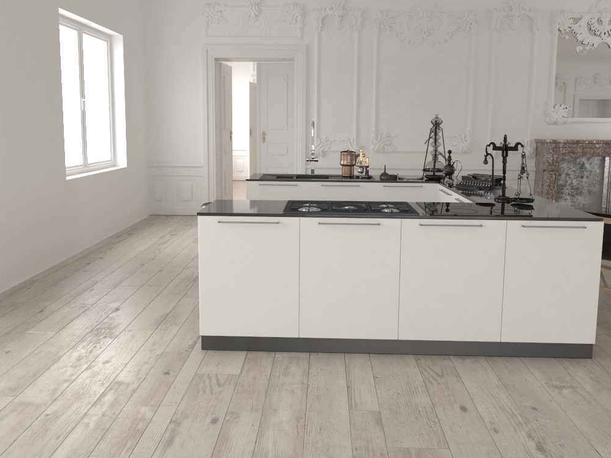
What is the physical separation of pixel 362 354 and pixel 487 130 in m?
5.59

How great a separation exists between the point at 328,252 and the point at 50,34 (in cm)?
387

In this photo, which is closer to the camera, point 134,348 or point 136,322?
point 134,348

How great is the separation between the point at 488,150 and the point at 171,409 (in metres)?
6.55

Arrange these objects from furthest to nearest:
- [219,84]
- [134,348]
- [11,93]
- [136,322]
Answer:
[219,84] → [11,93] → [136,322] → [134,348]

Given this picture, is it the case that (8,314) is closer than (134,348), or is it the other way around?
(134,348)

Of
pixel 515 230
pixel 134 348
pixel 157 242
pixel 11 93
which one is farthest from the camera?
pixel 157 242

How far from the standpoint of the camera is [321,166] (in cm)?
814

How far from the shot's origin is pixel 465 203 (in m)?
3.72

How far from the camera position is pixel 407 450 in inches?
96.9

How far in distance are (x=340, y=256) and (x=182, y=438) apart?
1.36m

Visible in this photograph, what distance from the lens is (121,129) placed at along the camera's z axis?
728 cm

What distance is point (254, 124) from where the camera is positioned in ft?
42.4

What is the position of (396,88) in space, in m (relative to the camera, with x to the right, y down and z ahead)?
(1.36, -2.10, 7.90)

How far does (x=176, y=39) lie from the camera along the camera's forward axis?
788cm

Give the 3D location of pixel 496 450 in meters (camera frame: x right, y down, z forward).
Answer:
(0.85, 0.98, 2.47)

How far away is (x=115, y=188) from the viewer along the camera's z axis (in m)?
7.00

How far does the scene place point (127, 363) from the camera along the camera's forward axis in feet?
10.8

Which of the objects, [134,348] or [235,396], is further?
[134,348]

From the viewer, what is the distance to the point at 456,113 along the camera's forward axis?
26.1 feet

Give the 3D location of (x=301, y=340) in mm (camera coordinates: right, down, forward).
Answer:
(-23, 699, 3450)

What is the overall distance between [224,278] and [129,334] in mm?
869

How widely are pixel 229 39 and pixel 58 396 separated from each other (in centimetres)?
617
